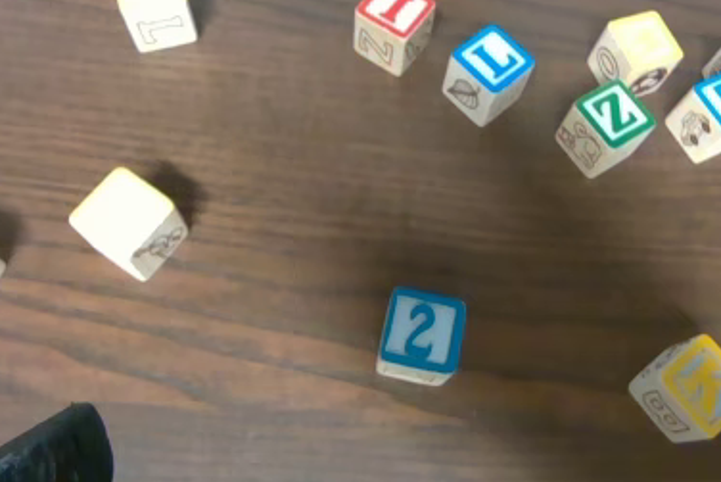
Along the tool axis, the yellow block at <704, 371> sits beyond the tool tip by 128 mm.
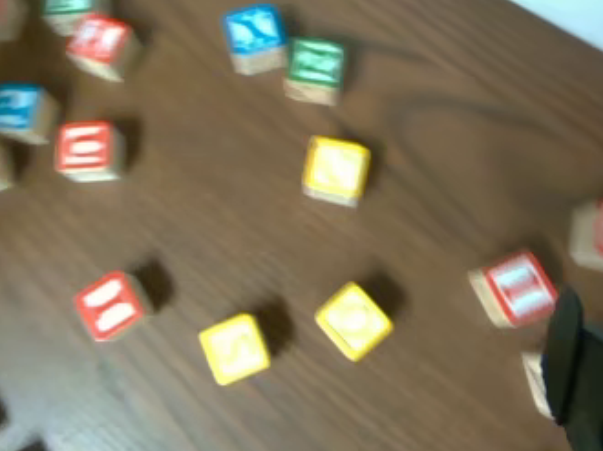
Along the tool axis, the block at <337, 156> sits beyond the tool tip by 243 mm.
